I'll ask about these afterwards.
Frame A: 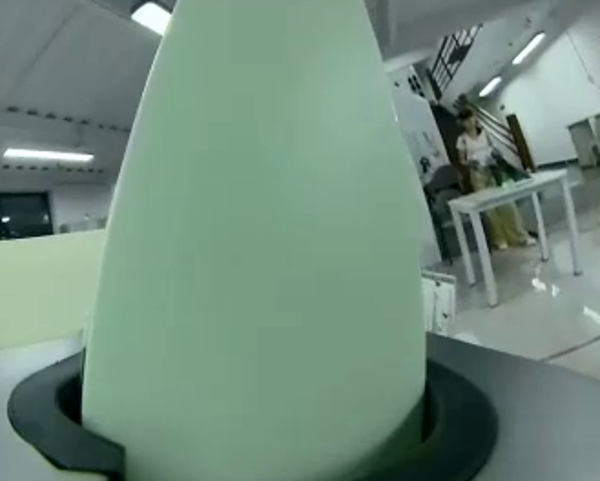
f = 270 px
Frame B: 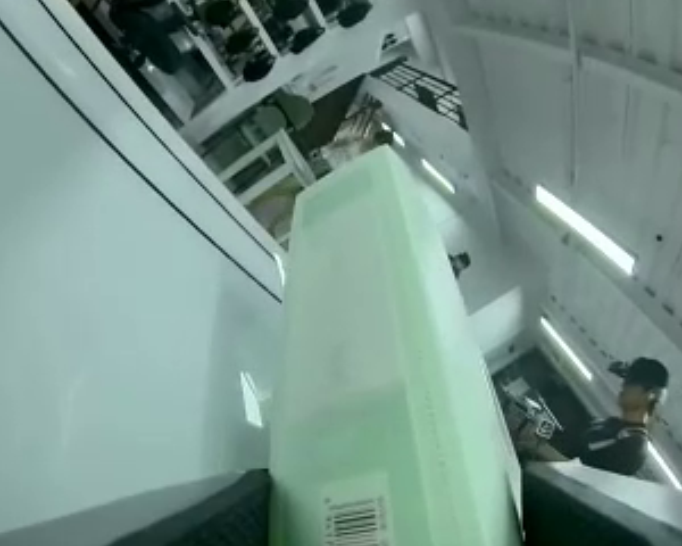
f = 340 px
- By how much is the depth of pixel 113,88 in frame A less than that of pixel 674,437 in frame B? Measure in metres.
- 0.59 meters
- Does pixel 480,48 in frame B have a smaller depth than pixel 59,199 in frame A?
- Yes
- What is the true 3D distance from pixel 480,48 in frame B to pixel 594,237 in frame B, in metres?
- 2.27 meters
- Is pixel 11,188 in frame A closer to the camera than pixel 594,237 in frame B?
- No
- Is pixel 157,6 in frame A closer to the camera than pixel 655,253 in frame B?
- Yes
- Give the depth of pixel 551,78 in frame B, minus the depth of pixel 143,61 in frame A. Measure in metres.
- 0.37 meters
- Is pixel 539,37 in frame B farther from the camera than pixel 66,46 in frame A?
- Yes
